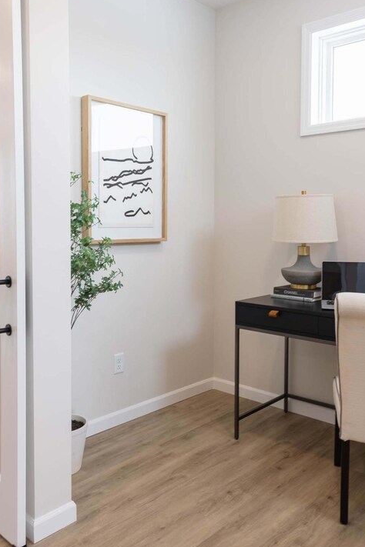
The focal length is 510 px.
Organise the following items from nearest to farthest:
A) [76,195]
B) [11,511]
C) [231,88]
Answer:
[11,511]
[76,195]
[231,88]

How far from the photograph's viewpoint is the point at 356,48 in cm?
289

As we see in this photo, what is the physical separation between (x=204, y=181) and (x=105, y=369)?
1417mm

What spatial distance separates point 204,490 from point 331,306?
1.04 metres

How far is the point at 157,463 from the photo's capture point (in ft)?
8.34

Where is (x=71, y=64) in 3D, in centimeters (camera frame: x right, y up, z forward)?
(-58, 110, 264)

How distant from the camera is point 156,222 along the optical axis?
10.2 ft

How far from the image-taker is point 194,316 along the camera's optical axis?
11.5ft

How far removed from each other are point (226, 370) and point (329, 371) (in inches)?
31.7

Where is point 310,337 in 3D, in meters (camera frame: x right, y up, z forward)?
(0.62, -0.31, 2.47)

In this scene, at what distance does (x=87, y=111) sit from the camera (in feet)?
8.76

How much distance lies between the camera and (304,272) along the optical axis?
2.77m

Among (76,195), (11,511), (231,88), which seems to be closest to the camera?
(11,511)

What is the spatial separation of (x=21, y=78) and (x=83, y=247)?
33.0 inches

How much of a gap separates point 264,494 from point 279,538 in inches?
12.4

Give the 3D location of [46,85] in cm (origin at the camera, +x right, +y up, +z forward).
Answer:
(-49, 68, 182)

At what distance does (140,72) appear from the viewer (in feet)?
9.80

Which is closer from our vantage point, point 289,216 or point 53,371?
point 53,371

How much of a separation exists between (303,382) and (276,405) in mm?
261

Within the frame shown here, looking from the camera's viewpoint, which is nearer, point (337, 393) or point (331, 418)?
point (337, 393)

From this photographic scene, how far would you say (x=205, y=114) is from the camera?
3.44 meters

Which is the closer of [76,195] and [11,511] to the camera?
[11,511]

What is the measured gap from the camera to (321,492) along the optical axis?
2266 mm
